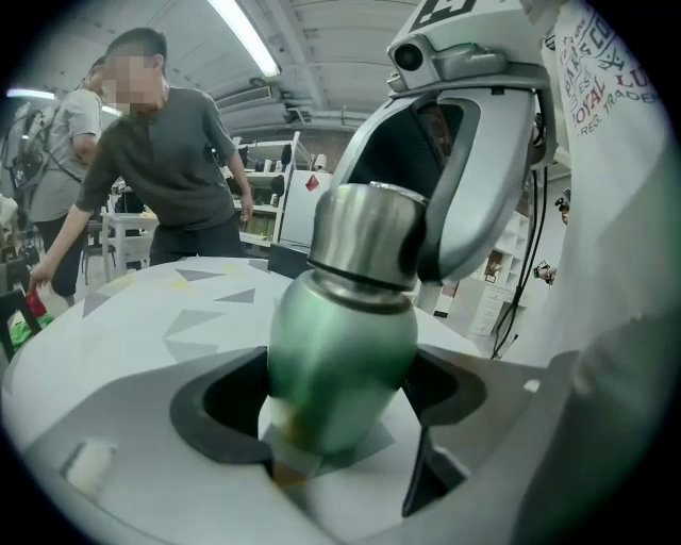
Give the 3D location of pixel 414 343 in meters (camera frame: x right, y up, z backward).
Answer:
(0.037, -0.035, -0.068)

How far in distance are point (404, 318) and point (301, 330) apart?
44 mm

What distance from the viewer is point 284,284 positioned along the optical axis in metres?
0.322

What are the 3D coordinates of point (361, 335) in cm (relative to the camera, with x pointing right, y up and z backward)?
(0.9, -2.5, -5.7)

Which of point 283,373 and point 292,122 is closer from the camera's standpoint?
point 283,373

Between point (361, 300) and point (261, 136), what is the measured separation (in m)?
3.473

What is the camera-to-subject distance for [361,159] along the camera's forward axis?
89 millimetres

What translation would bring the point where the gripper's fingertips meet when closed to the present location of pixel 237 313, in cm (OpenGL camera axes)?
(-13.5, -0.5, -7.6)

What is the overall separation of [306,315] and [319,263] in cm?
2.1

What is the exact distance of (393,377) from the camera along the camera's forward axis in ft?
0.201

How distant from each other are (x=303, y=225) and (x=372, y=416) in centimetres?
186.8

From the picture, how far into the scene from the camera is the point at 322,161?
74.64 inches

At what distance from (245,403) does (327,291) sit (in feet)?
0.234

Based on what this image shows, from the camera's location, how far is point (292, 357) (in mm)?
61

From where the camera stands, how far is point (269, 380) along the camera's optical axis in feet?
0.241

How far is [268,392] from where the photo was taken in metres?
0.077

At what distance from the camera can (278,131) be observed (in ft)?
7.123

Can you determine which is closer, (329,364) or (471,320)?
(329,364)

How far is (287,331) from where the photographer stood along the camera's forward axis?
64 millimetres

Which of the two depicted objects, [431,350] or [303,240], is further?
[303,240]

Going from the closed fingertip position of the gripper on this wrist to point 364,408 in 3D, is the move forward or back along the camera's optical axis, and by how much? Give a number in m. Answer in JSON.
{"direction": "back", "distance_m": 0.050}

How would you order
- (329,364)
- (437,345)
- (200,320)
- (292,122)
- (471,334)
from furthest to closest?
1. (292,122)
2. (471,334)
3. (437,345)
4. (200,320)
5. (329,364)

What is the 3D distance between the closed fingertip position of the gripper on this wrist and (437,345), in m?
0.191

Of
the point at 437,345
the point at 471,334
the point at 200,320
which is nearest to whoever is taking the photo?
the point at 200,320

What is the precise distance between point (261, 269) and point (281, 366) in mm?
361

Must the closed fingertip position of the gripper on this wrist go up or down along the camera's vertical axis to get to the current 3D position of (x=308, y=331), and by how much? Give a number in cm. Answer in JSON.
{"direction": "up", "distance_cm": 2.9}

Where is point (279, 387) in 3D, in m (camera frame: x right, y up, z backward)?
(-0.028, -0.059, -0.066)
